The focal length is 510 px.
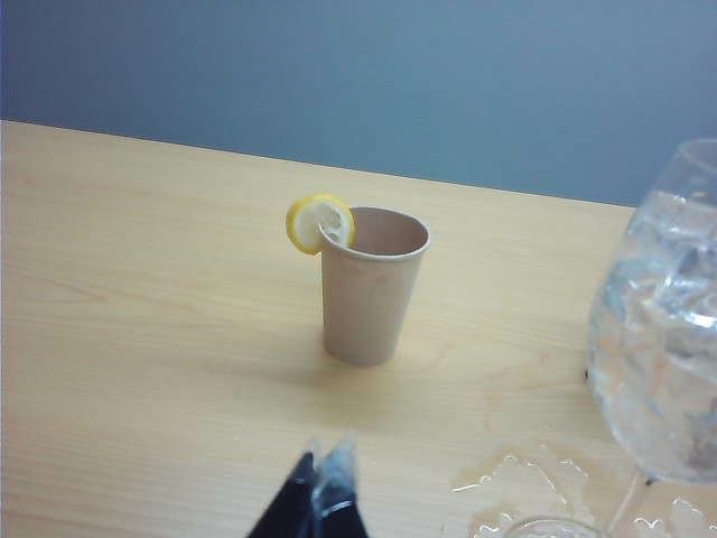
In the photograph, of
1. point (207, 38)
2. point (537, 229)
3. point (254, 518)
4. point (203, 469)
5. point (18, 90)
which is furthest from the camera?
point (18, 90)

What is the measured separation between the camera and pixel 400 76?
2.168 ft

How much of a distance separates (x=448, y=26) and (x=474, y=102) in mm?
98

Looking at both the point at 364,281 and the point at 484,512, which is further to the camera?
the point at 364,281

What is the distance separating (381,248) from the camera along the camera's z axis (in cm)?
37.0

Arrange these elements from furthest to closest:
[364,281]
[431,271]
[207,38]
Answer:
[207,38] > [431,271] > [364,281]

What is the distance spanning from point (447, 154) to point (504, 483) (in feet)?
1.66

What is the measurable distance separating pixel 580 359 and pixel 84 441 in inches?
13.32

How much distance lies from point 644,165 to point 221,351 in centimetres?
61.3

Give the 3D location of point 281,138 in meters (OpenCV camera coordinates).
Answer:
(-0.121, -0.186, 0.716)

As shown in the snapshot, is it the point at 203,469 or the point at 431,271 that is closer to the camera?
the point at 203,469

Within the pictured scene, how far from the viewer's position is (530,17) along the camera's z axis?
613 millimetres

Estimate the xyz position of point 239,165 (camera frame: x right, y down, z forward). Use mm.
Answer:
(-173, -141, 683)

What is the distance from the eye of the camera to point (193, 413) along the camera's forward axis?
0.30m

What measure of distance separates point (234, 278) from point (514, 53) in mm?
452

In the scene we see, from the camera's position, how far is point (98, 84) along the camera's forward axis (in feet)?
2.29

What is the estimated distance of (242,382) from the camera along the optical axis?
33.0cm

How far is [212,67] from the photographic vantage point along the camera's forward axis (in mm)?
676

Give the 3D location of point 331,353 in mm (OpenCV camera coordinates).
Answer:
(-26, 59, 360)

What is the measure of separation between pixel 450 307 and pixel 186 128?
1.614 feet

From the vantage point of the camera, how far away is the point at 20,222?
1.576 feet

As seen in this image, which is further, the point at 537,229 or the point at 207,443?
the point at 537,229

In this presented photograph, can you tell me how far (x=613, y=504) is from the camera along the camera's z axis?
0.28 metres
